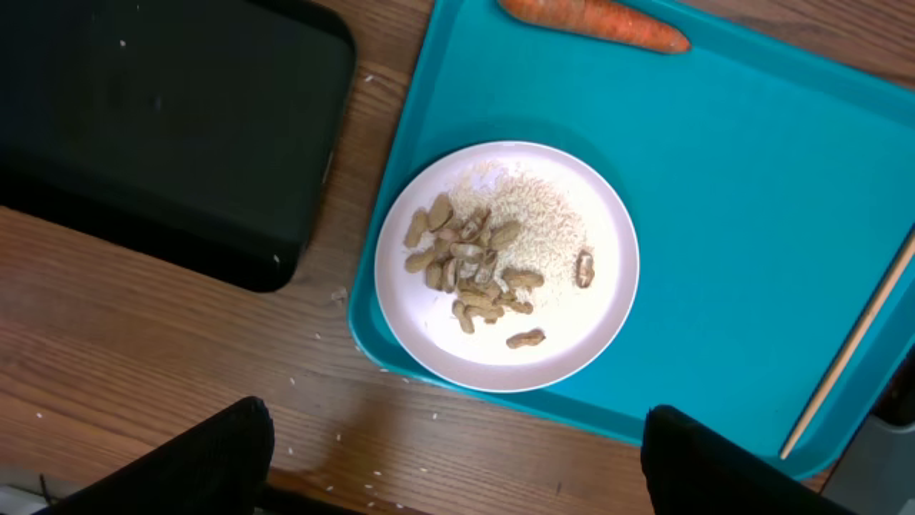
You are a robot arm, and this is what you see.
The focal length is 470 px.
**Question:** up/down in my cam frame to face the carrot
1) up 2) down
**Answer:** 1)

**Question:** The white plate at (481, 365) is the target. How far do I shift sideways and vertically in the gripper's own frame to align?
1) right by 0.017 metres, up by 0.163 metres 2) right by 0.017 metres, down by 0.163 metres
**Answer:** 2)

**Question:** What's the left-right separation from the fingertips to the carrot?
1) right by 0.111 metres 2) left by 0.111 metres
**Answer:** 1)

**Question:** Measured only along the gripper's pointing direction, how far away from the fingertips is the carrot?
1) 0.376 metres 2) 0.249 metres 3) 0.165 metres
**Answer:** 2)

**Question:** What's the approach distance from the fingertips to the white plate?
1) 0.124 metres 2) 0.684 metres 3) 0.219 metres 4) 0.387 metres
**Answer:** 3)

